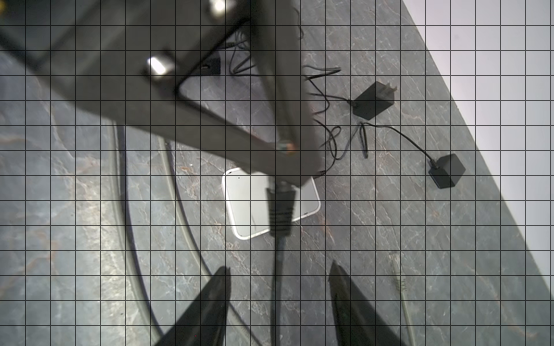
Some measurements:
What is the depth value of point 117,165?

19.3cm

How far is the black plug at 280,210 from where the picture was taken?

8.8cm

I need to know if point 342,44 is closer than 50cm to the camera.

Yep

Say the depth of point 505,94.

36.9cm

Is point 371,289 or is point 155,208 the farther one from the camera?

Point 371,289

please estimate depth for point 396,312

25.4cm

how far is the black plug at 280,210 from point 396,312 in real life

27.6cm

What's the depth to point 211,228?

20.7cm

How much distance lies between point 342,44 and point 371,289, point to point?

36.5cm

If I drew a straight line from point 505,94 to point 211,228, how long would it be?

56.1cm

